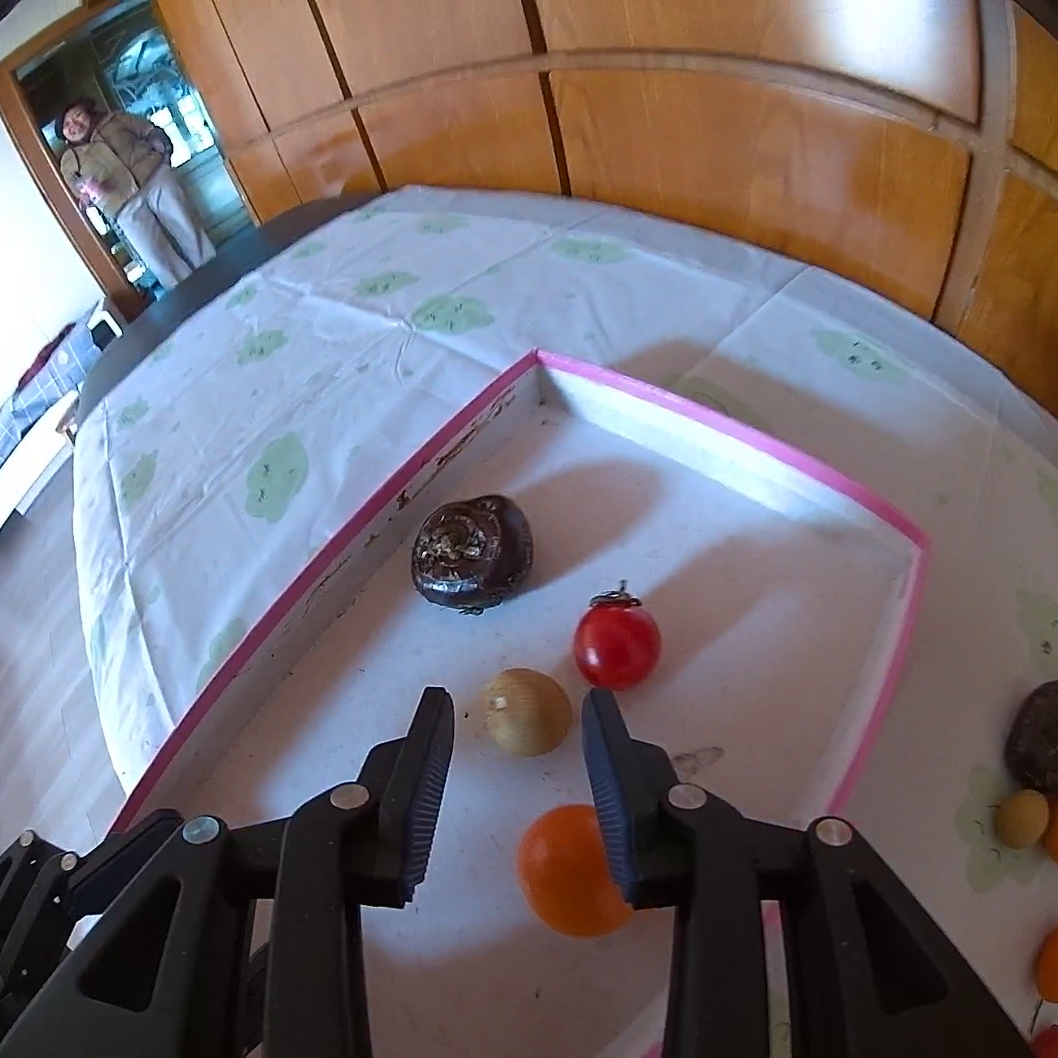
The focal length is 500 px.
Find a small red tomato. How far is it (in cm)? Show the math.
Pixel: (615, 640)
Endpoints: (588, 608), (643, 679)
Size in the image = sqrt((643 - 588)**2 + (679 - 608)**2) = 90 px
Physical size ~ 2.9 cm
Depth = focal length * physical size / size in the image = 500 * 2.9 / 90 = 16.1 cm
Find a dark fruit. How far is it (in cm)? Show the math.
Pixel: (470, 556)
Endpoints: (411, 569), (532, 543)
Size in the image = sqrt((532 - 411)**2 + (569 - 543)**2) = 124 px
Physical size ~ 4.5 cm
Depth = focal length * physical size / size in the image = 500 * 4.5 / 124 = 18.1 cm
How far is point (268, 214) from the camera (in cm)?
95.0
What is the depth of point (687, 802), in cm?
7.4
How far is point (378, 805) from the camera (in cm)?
7.6
